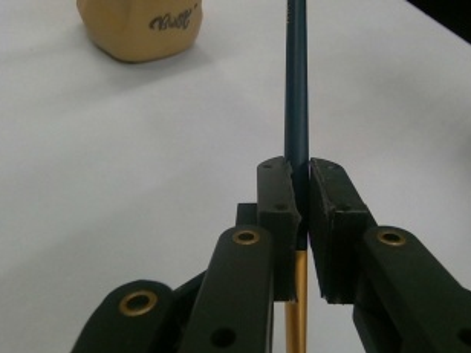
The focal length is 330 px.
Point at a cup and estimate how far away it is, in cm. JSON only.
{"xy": [141, 26], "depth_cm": 21.1}
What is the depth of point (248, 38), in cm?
29.8
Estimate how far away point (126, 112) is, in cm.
20.9
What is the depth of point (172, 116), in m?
0.219
